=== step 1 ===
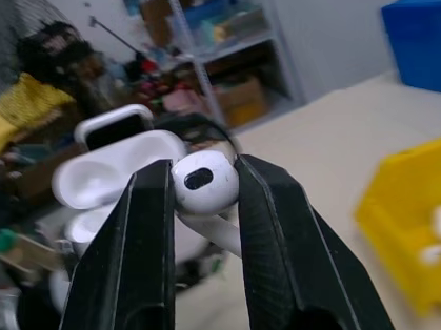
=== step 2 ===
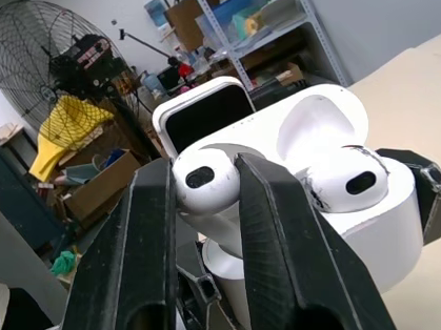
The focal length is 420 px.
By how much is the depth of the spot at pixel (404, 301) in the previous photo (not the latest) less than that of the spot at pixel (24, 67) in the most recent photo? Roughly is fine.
77 centimetres
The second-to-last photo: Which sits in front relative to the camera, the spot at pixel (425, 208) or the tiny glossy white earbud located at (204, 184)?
the tiny glossy white earbud located at (204, 184)
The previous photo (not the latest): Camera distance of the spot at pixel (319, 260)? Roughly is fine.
7 centimetres
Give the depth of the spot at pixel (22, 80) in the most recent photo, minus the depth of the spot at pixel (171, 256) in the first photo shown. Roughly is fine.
106 centimetres
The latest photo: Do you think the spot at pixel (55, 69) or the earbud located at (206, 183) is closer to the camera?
the earbud located at (206, 183)
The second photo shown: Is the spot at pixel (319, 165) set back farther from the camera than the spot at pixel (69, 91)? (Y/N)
N
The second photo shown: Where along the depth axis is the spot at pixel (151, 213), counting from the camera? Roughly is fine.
7 centimetres
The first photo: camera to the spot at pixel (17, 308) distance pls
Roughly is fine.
32 centimetres
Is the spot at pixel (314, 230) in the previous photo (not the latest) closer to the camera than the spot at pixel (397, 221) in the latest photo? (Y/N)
Y
